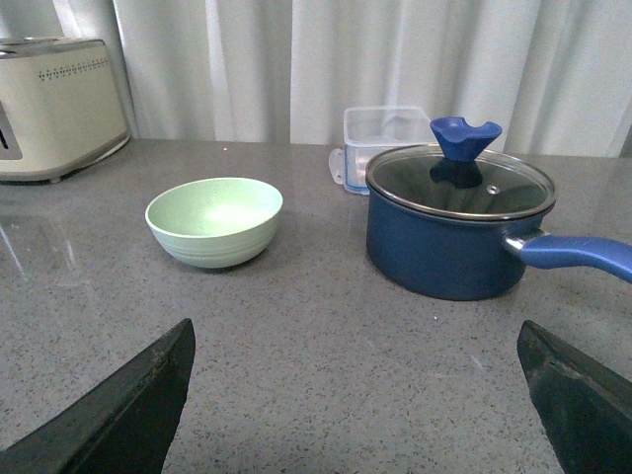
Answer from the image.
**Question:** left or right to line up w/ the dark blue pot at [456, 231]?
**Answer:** right

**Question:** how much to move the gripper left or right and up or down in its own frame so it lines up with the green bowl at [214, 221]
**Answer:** left by 12.3 cm / down by 13.2 cm

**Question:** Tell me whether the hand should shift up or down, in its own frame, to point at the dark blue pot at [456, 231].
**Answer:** down

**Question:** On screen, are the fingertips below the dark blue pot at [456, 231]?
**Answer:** yes

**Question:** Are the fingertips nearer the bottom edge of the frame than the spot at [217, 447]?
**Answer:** no

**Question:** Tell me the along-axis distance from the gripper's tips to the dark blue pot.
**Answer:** approx. 19.3 cm

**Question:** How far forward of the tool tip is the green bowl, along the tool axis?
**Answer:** approx. 31.8 cm

